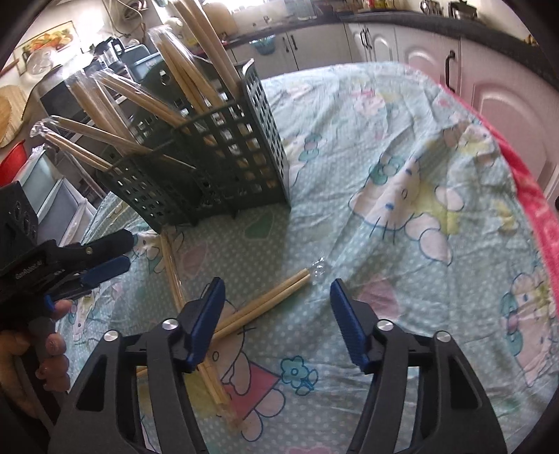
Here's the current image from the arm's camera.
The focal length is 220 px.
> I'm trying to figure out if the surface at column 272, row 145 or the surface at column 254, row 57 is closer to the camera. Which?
the surface at column 272, row 145
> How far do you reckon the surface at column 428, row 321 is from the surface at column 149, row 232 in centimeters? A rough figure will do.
30 centimetres
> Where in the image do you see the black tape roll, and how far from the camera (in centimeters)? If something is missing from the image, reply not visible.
not visible
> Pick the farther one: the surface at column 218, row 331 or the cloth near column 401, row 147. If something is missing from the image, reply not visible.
the cloth near column 401, row 147
